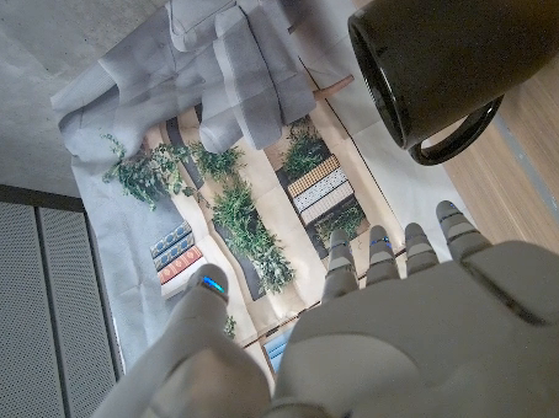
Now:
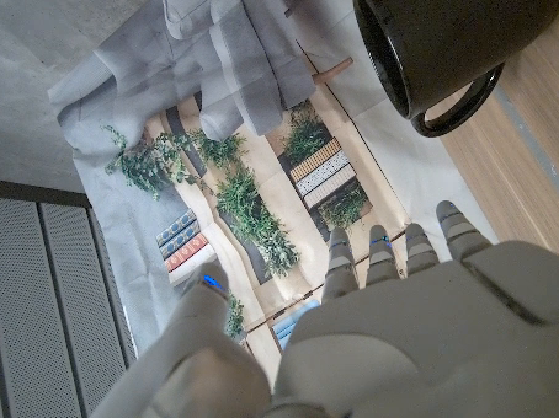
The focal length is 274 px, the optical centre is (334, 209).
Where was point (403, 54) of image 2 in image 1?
[397, 85]
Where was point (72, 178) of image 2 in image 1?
[69, 183]
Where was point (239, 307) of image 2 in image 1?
[231, 324]
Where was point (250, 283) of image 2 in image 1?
[243, 299]
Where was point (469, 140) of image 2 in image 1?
[469, 164]
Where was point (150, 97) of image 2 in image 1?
[151, 108]
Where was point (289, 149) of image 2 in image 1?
[288, 164]
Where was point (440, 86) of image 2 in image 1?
[436, 119]
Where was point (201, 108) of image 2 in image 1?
[201, 120]
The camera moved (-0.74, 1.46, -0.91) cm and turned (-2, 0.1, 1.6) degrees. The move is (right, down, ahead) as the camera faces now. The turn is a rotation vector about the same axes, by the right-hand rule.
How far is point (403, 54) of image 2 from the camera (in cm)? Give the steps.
Same point in image 1: (397, 85)
Lens distortion: small, but non-square pixels can throw off triangulation
Estimated depth ≈ 16.4 cm
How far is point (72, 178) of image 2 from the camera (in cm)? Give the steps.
Same point in image 1: (69, 183)
Lens distortion: small
Without the rotation = (69, 183) rotated by (2, -0.1, -1.6) degrees = (66, 181)
Disparity in x = 66 - 72 = -6 px, too small to triangulate
Estimated depth ≈ 141.6 cm
